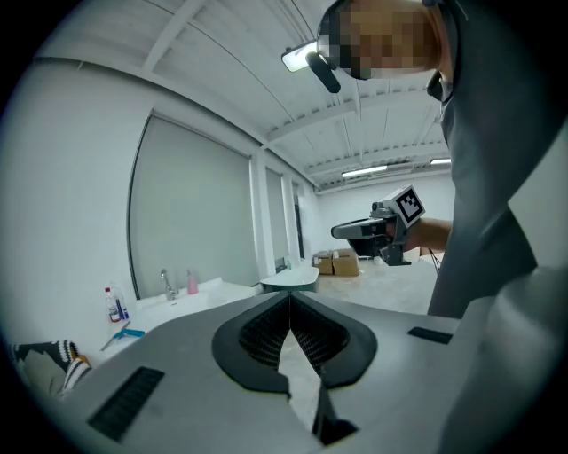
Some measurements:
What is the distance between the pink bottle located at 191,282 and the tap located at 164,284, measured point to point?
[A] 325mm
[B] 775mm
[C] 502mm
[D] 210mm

[D] 210mm

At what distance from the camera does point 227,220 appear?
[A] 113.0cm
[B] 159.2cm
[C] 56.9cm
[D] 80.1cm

[B] 159.2cm

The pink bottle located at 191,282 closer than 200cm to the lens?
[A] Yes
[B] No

[A] Yes

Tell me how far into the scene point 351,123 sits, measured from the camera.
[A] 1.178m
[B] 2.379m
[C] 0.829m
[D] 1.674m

[D] 1.674m

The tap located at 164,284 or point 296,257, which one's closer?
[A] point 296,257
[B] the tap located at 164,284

[B] the tap located at 164,284

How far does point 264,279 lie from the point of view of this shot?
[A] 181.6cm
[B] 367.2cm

[A] 181.6cm

